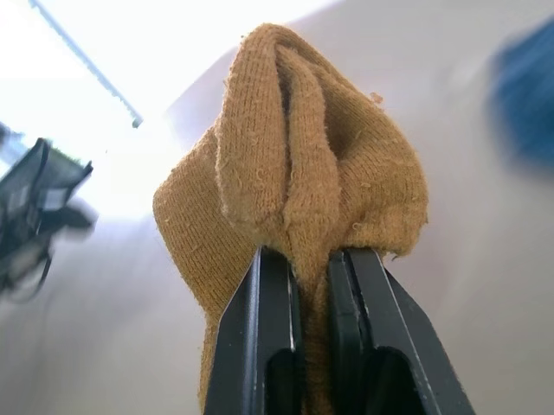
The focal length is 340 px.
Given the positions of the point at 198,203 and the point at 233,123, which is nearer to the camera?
the point at 233,123

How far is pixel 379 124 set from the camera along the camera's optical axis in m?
0.10

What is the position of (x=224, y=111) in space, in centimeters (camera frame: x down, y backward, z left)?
(-2.4, -8.6, 1.2)

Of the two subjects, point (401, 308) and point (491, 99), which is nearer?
point (401, 308)

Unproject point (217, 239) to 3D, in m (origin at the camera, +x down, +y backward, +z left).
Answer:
(0.010, -0.105, 0.017)

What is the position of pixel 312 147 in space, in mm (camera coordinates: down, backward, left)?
(-14, -81, -10)

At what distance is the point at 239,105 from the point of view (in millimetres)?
85

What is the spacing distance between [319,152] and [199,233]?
49 mm

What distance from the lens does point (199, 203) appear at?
10.9cm

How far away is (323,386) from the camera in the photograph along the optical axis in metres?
0.07

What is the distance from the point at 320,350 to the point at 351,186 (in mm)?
41

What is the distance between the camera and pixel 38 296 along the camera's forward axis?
1.385ft

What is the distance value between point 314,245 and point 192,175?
5.4 centimetres

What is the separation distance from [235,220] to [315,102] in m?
0.04

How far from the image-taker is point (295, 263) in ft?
0.23

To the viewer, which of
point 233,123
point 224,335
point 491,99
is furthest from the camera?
point 491,99

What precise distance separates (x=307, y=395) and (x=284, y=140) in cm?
5.6

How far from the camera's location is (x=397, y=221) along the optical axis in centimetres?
8.7

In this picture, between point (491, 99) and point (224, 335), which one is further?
point (491, 99)

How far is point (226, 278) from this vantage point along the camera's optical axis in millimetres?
101

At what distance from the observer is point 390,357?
5.7 cm

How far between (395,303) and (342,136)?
0.179 feet

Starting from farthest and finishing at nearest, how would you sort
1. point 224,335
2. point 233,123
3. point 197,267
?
point 197,267 > point 233,123 > point 224,335
